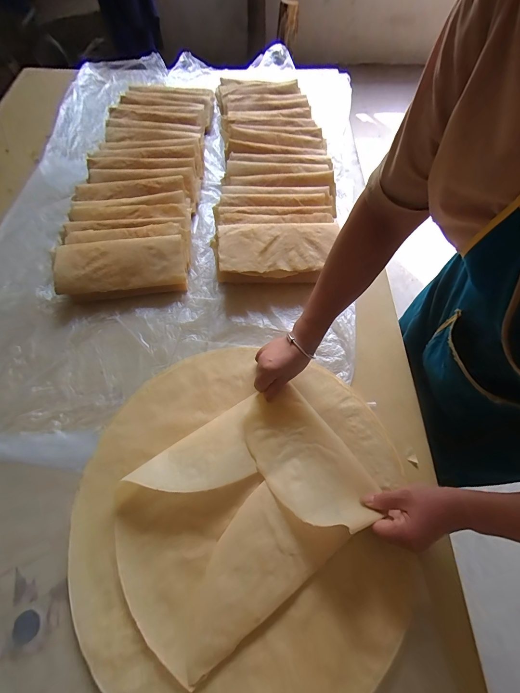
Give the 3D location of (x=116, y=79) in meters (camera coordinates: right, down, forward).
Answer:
(-0.558, -1.039, 1.099)

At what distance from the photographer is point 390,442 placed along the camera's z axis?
0.494m

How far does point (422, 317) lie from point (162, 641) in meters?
0.646

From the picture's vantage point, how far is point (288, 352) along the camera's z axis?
47.2 centimetres

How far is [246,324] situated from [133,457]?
1.062 ft

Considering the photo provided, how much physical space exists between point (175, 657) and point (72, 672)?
153 millimetres

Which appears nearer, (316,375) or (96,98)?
(316,375)

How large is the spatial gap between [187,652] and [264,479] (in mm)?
226

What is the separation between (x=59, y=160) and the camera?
0.854 metres

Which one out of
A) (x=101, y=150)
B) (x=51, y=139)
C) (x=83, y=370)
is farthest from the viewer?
(x=51, y=139)

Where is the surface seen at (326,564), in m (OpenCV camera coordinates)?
(0.099, 0.322, 0.417)

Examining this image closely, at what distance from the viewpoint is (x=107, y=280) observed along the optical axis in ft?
1.951

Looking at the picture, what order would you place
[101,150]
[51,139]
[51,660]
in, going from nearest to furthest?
[51,660]
[101,150]
[51,139]

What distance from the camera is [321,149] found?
2.607 feet

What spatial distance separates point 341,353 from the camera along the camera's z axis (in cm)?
56.4

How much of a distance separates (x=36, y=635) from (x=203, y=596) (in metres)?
0.235

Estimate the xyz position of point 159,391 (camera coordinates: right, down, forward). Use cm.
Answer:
(-19.0, 8.6, 53.5)

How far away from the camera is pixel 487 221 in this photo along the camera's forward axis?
0.246 meters

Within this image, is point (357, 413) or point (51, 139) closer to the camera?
point (357, 413)

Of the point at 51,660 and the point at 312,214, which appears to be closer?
the point at 51,660

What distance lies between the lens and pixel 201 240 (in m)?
0.705

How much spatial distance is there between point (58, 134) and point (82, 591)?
1230mm

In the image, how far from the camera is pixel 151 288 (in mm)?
621
